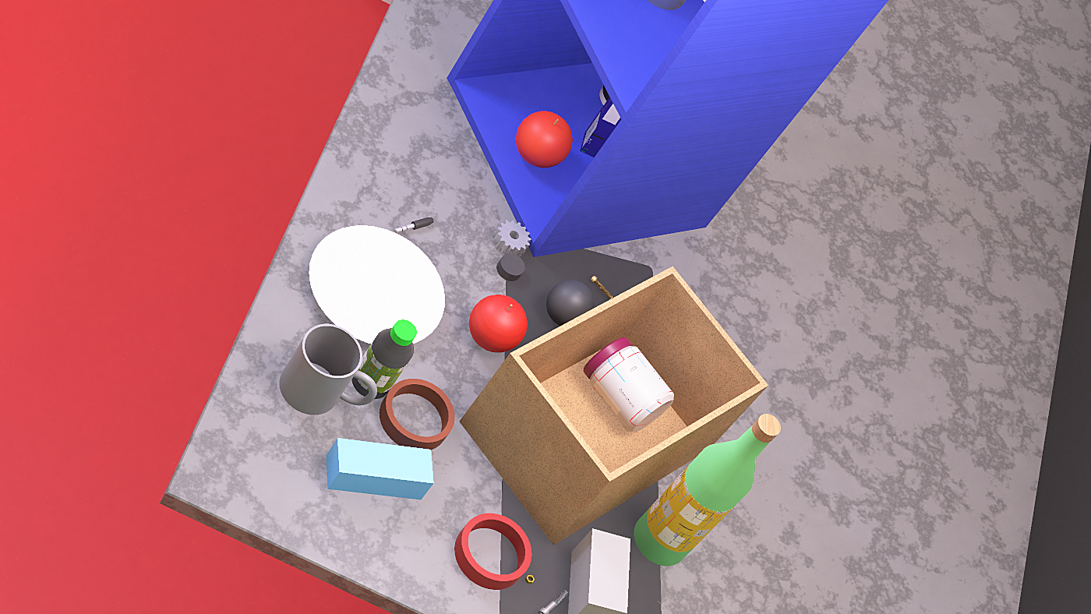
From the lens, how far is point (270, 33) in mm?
4397

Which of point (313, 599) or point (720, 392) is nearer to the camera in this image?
point (720, 392)

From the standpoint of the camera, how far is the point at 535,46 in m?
3.31

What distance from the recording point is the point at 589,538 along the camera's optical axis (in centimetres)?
290.8

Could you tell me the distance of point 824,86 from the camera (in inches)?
142.51

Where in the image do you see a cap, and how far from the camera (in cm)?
(510,267), 314.7 cm

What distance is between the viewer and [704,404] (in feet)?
10.16

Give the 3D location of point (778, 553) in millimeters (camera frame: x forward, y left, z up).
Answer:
(3089, -307, -324)

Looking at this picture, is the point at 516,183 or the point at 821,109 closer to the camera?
the point at 516,183

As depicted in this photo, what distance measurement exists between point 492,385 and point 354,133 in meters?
0.47

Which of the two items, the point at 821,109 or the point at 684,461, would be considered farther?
the point at 821,109

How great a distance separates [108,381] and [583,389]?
1.07m

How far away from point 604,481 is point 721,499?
0.15m

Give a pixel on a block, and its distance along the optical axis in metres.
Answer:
(599, 574), 2.875 metres

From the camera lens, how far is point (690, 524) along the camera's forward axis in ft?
9.57

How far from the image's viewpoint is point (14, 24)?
4.17m

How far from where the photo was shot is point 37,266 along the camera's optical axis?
153.93 inches

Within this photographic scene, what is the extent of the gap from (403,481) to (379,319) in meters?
0.26

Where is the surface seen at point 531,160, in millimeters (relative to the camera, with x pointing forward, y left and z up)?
(3232, 20, 202)
